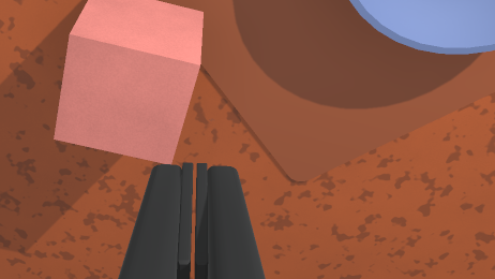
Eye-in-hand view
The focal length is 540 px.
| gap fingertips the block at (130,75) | 3.7 inches. |
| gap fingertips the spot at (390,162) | 7.8 inches. |
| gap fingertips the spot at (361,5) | 5.1 inches. |
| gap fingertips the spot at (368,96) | 6.7 inches. |
